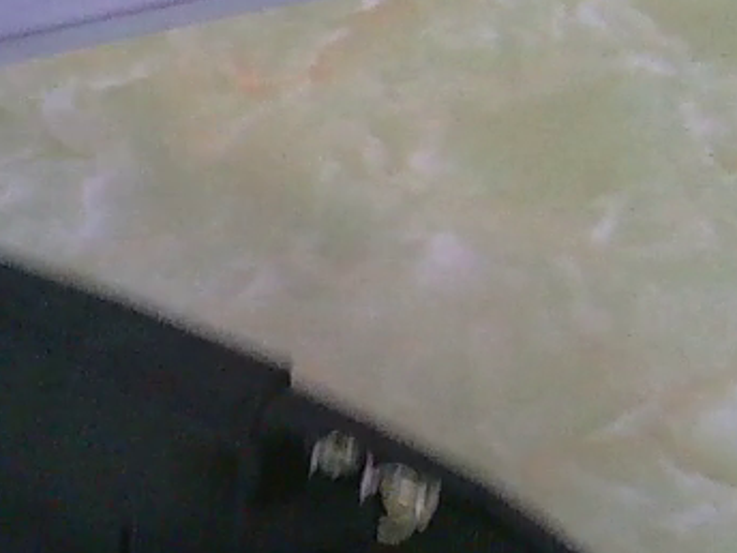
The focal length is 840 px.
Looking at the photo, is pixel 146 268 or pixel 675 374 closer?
pixel 675 374

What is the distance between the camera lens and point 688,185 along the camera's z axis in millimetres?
254

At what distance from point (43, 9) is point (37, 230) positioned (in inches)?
4.05

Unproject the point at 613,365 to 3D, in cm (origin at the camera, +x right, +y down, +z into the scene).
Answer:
(7.0, 2.5, 23.3)

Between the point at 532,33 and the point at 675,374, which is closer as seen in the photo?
the point at 675,374

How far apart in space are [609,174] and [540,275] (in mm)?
41

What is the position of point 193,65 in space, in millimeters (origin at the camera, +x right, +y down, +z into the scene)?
(-62, -75, 307)

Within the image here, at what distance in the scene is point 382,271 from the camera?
0.847 ft

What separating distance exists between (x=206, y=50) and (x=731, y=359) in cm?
20.7

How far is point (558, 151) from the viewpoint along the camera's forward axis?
0.27 metres

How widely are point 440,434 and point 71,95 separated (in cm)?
18.5

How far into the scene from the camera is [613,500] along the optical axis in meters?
0.22

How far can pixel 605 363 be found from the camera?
23.4 centimetres

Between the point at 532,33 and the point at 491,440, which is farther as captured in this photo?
the point at 532,33

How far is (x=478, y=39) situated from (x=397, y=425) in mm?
140

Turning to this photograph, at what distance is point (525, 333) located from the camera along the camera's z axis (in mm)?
242

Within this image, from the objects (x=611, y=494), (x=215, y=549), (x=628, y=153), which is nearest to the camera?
(x=215, y=549)

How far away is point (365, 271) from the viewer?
25.9 centimetres

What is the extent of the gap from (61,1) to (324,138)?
13.0 centimetres

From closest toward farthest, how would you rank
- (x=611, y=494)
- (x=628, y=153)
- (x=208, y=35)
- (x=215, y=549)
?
(x=215, y=549) < (x=611, y=494) < (x=628, y=153) < (x=208, y=35)

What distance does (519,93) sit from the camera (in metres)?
0.28

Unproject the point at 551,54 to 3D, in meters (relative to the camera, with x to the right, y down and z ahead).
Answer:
(0.062, -0.075, 0.284)

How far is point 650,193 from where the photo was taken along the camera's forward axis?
25.5 cm
